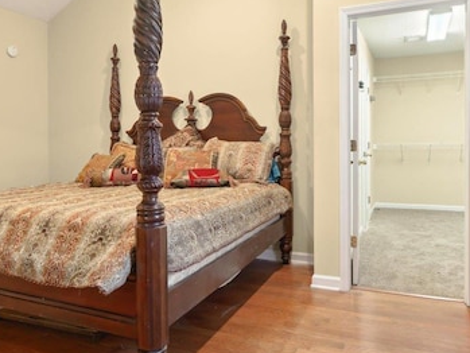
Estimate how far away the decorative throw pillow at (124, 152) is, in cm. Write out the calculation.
Endpoints: (109, 152), (136, 152)
Actual size ≈ 24.8 cm
Size in the image = 136 − 109 = 27 px
Focal length ≈ 400 px
Depth = focal length × actual size ÷ size in the image = 400 × 24.8 ÷ 27 = 367.4 cm
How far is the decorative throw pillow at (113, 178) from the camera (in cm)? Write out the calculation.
Endpoints: (90, 178), (138, 176)
Actual size ≈ 39.8 cm
Size in the image = √((138 − 90)² + (178 − 176)²) = 48 px
Depth = focal length × actual size ÷ size in the image = 400 × 39.8 ÷ 48 = 331.7 cm
